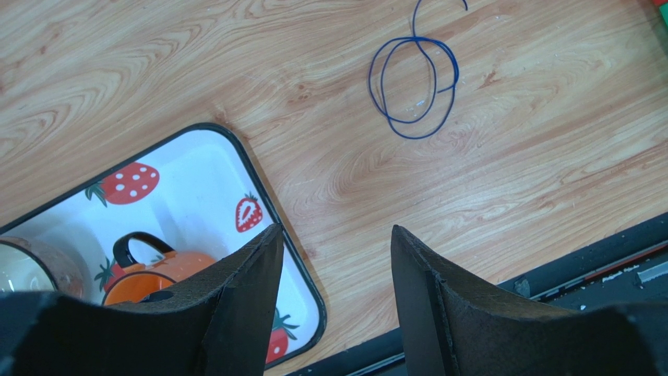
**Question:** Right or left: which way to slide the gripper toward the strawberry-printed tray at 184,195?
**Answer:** left

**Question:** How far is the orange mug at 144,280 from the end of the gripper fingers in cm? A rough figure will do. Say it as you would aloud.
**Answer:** twenty-three centimetres

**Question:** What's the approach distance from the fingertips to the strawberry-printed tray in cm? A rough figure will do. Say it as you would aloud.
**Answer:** fifteen centimetres

